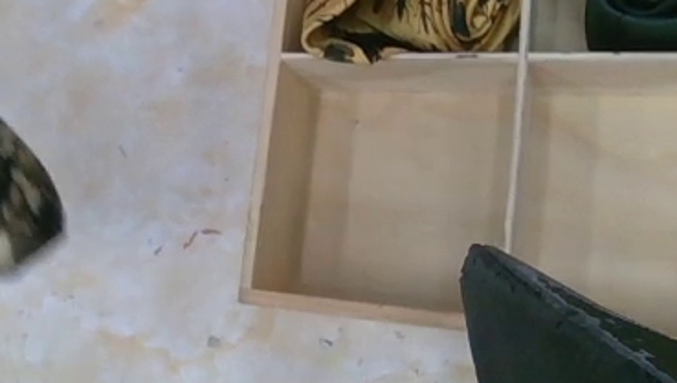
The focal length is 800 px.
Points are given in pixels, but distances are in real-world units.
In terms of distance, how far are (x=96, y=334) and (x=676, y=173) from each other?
0.292 meters

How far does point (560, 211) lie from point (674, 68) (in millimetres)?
77

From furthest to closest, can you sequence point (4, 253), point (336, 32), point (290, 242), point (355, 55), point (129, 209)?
point (129, 209), point (290, 242), point (336, 32), point (355, 55), point (4, 253)

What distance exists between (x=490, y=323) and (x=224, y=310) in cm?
27.7

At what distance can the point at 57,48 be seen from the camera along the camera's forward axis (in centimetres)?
46.0

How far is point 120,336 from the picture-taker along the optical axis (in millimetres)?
413

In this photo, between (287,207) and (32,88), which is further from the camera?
(32,88)

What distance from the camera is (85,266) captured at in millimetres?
427

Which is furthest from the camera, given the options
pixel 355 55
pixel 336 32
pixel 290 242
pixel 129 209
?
pixel 129 209

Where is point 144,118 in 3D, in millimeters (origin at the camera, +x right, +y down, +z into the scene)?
(-109, -41, 435)

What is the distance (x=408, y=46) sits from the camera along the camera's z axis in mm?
376

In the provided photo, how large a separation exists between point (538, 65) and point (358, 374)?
162 mm

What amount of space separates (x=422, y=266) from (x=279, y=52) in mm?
119

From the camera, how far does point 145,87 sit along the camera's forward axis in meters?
0.438

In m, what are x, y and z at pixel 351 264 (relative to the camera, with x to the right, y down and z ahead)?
(0.005, 0.035, 0.385)

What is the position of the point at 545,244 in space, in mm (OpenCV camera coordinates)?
(90, 23, 365)

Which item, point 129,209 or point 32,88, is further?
point 32,88

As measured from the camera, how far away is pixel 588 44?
37.6 centimetres

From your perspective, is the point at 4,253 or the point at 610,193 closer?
the point at 4,253

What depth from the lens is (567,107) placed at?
0.372 metres

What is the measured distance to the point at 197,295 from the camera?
0.407 metres

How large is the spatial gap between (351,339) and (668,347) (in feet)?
0.939

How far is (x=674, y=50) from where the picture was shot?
323mm
